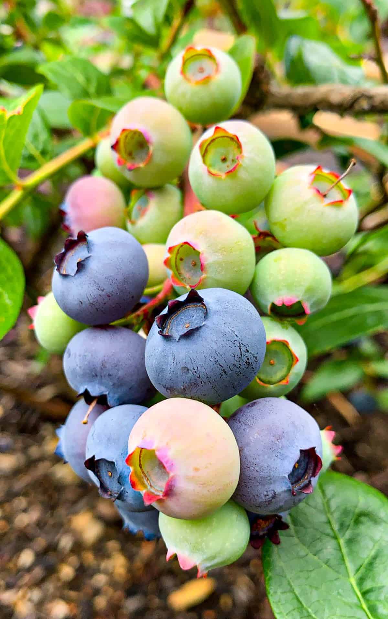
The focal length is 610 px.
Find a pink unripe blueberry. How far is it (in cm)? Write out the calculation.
Location: (183, 458)
Endpoints: (159, 402), (207, 515)
Apparent span = sqrt((207 - 159)^2 + (515 - 402)^2) = 123 px
Actual span: about 1.5 cm
Distance from the camera = focal length * actual span / apparent span = 610 * 1.5 / 123 = 7.4 cm
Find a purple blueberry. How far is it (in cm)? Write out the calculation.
Location: (205, 346)
Endpoints: (150, 378), (258, 314)
Apparent span = sqrt((258 - 150)^2 + (378 - 314)^2) = 126 px
Actual span: about 1.5 cm
Distance from the camera = focal length * actual span / apparent span = 610 * 1.5 / 126 = 7.3 cm
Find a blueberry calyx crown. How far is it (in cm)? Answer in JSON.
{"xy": [182, 316], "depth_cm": 7.6}
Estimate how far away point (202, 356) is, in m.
0.07
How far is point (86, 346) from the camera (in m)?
0.09
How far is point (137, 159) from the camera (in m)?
0.11
